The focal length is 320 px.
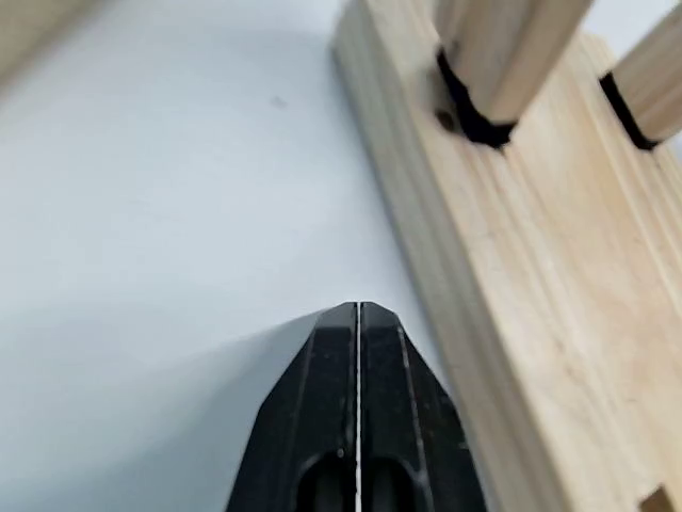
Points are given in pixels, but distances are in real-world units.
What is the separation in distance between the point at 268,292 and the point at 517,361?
0.072 metres

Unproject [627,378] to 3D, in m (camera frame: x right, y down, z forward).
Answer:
(0.082, 0.029, 0.095)

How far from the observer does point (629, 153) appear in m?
0.139

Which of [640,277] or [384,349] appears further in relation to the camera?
[640,277]

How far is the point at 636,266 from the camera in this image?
0.115m

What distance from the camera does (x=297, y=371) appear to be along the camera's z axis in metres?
0.064

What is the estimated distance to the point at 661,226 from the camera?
0.425ft

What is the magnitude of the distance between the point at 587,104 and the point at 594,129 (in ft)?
0.047

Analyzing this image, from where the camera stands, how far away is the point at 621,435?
0.087 meters

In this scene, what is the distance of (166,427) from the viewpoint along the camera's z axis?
0.263 ft

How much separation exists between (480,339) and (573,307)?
3.1cm

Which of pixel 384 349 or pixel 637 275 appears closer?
pixel 384 349

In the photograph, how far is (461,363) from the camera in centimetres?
10.1

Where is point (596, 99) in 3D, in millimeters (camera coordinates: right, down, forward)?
(110, -81, 144)

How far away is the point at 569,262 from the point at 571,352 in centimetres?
2.9

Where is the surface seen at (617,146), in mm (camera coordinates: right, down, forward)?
(114, -57, 137)

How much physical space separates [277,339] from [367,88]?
96 millimetres

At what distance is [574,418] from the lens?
3.33 inches

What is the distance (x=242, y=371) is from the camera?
88 millimetres

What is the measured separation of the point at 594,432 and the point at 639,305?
0.170 ft
